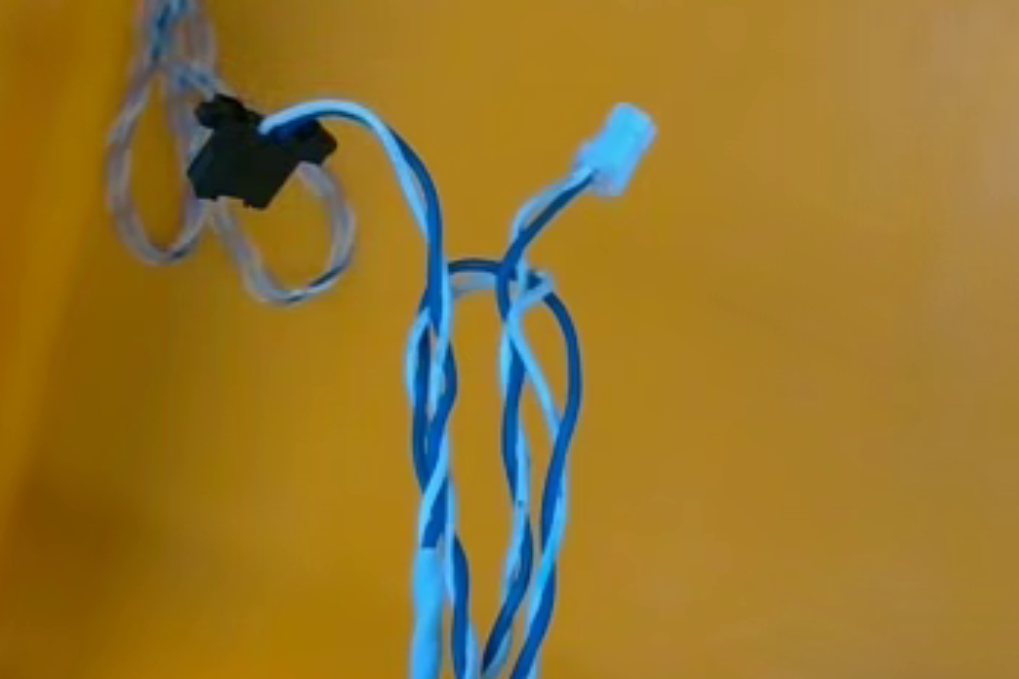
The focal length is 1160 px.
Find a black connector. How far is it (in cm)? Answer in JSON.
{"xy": [256, 153], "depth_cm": 20.0}
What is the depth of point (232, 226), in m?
0.21
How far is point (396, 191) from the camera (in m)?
0.21
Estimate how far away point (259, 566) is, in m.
0.24
